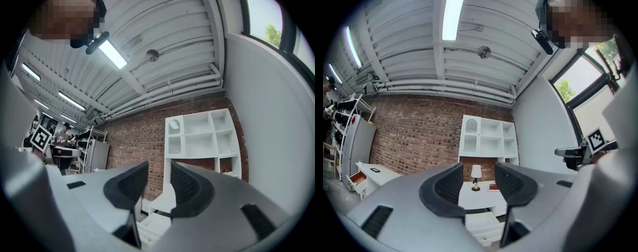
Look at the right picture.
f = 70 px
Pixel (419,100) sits 1.5 m from the camera.
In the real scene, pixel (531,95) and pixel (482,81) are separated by 1.3 m, point to point.
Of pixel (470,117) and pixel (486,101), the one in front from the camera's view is pixel (470,117).
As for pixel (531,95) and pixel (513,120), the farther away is pixel (513,120).
